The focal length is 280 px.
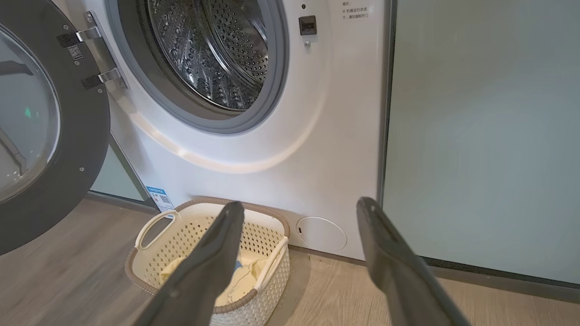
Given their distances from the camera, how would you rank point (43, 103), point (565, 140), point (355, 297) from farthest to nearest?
point (355, 297) > point (43, 103) > point (565, 140)

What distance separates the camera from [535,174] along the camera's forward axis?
34.7cm

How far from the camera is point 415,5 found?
29.4 cm

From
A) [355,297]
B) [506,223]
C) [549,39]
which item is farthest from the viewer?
[355,297]

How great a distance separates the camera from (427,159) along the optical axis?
1.288 ft

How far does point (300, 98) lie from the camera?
43.2 cm

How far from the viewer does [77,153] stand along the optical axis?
0.508 meters

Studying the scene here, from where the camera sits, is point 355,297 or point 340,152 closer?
point 340,152

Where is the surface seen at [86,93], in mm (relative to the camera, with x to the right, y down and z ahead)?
(-364, -124, 505)

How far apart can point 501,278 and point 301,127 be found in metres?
0.481

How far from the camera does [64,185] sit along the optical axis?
49.9 cm

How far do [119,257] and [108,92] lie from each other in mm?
464

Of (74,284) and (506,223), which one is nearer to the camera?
(506,223)

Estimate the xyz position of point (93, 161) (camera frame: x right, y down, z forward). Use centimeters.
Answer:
(-37.6, -0.3, 53.8)

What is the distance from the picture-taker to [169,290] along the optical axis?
0.065 metres

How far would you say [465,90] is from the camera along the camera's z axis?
1.058 ft

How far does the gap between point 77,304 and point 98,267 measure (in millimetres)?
108

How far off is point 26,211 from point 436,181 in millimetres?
664

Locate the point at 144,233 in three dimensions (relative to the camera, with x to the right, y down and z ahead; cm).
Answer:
(-29.7, 14.4, 56.9)

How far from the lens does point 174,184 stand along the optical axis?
687mm

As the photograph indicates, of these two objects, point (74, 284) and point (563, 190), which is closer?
point (563, 190)

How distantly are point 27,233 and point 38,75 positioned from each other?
26.4cm

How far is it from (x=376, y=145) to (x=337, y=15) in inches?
7.25
